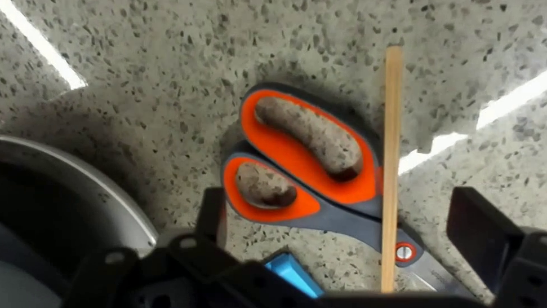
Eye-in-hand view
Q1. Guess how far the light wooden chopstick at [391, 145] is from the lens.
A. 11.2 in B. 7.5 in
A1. B

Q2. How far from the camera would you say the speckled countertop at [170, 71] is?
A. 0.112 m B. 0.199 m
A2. B

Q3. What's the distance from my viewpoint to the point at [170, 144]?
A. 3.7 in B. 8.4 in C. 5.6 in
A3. B

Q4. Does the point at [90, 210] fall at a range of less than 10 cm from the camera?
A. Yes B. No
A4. B

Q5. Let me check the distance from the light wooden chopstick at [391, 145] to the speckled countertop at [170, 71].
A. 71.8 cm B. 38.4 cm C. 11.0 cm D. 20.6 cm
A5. C

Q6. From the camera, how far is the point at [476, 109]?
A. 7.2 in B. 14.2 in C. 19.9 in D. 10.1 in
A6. A

